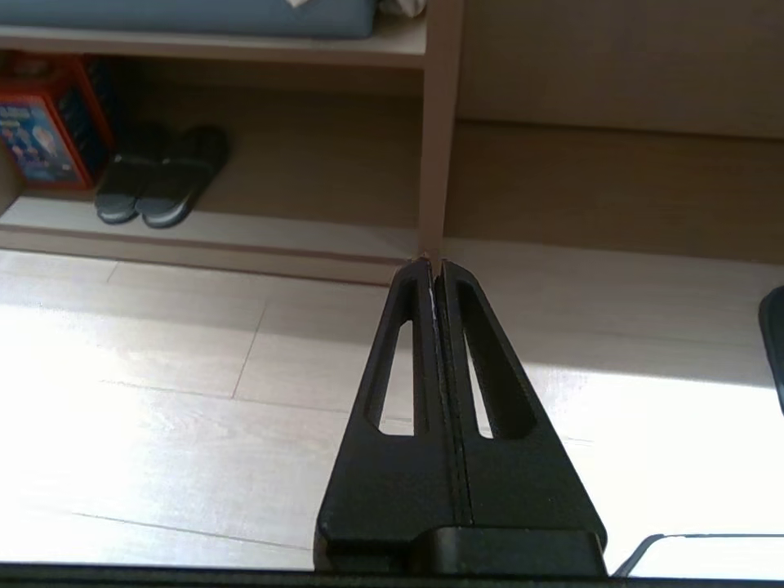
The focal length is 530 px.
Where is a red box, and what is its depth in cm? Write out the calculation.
Location: (31, 103)
Opposite edges: (9, 151), (85, 101)
Span in pixels = sqrt((85 - 9)^2 + (151 - 101)^2) = 91 px
Real span ≈ 16.4 cm
Depth = focal length * real span / span in pixels = 530 * 16.4 / 91 = 95.5 cm
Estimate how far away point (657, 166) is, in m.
1.133
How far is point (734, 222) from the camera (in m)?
1.028
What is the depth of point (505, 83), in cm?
117.6
